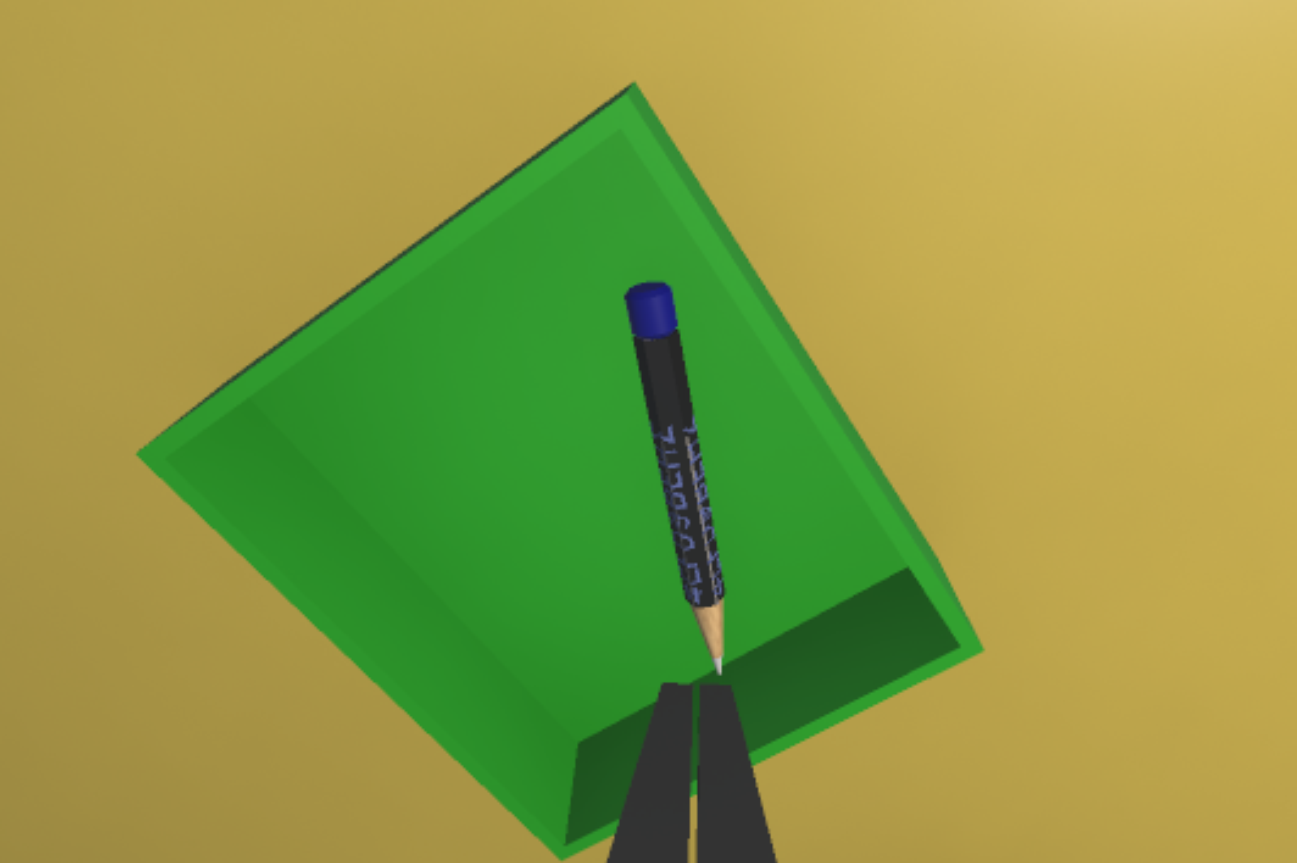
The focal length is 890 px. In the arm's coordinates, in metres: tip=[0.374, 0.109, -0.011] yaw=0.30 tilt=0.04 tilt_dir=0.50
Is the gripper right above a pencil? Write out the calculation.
Pencil: at (678, 454)
Spot straight below the gripper: (687, 511)
Offset right in the image ~ -0.002 m
Offset up in the image ~ 0.012 m
Image right, in the arm's axes = (cos(yaw), sin(yaw)) = (cos(0.30), sin(0.30)) = (0.955, 0.296)
Image up, in the arm's axes = (-sin(yaw), cos(yaw)) = (-0.296, 0.955)
Move = offset right * image right + offset up * image up = -0.002 * (0.955, 0.296) + 0.012 * (-0.296, 0.955) = (-0.005, 0.011) m
Goal = tip + move = (0.374, 0.109) + (-0.005, 0.011) = (0.369, 0.120) m
Distance to move = sqrt((-0.005)**2 + 0.011**2) = 0.012 m
Lined up (within 0.02 m)? 0.012 < 0.02, so yes
